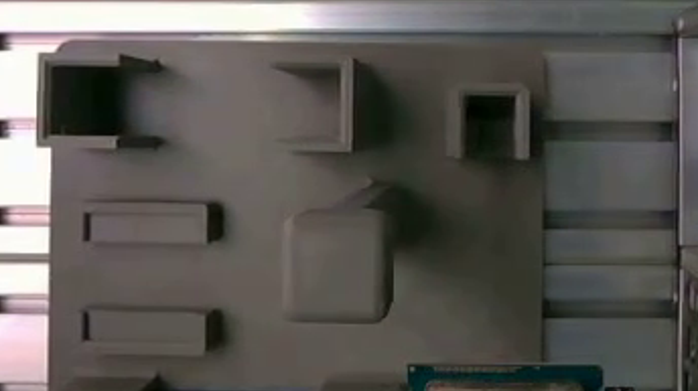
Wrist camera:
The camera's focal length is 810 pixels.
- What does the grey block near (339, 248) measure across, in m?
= 0.029
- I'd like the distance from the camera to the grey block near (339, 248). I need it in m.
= 0.214
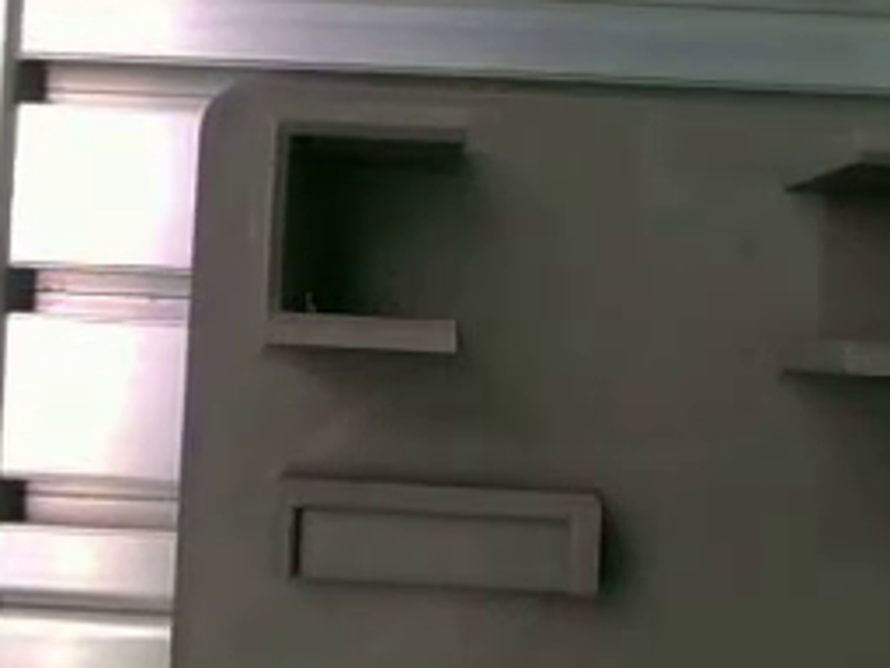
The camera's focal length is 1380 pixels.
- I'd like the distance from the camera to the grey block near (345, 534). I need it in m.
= 0.243
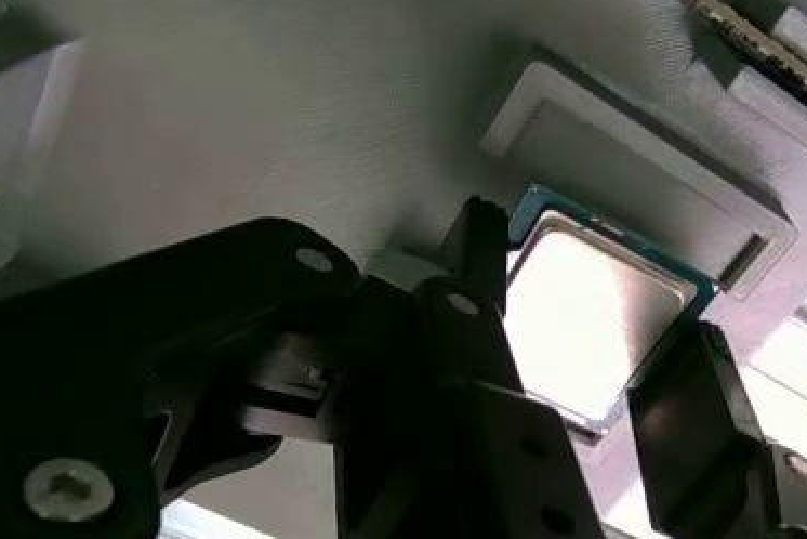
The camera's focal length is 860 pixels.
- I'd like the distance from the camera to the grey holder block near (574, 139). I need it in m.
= 0.147
